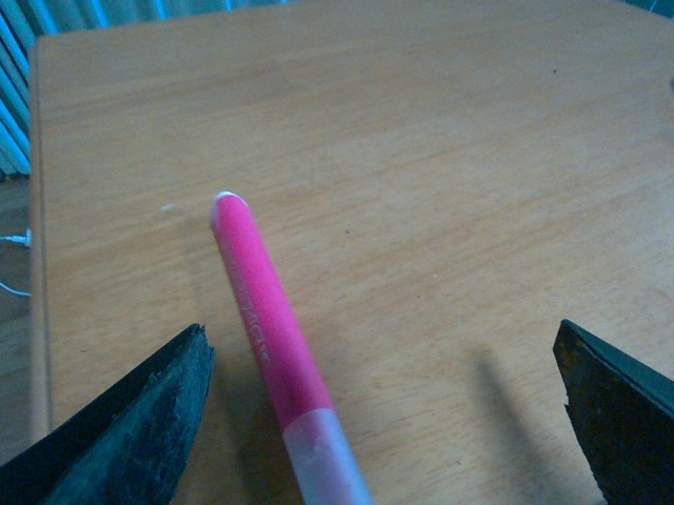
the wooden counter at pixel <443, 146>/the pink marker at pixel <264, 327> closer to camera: The pink marker
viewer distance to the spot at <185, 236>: 16.5 cm
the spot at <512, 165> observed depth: 20.0 cm
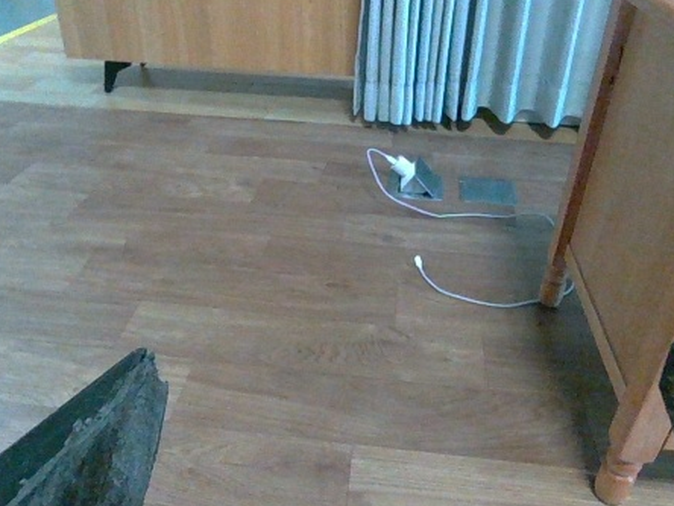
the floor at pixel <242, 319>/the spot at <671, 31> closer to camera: The spot at <671, 31>
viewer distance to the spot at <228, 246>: 113.9 cm
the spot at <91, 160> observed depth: 142.4 cm
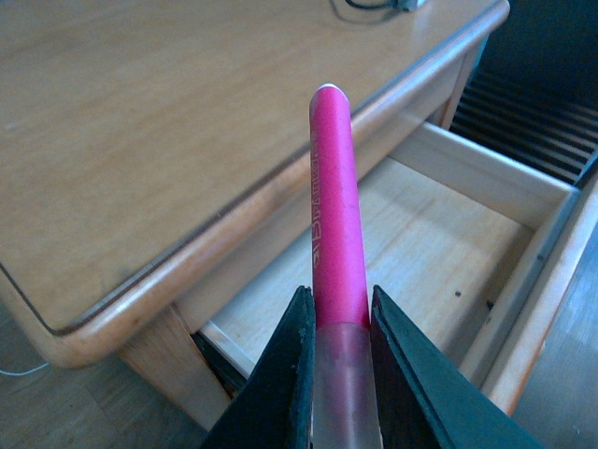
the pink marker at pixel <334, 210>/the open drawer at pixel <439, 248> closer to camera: The pink marker
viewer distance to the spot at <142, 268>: 17.5 cm
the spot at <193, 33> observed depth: 32.7 cm
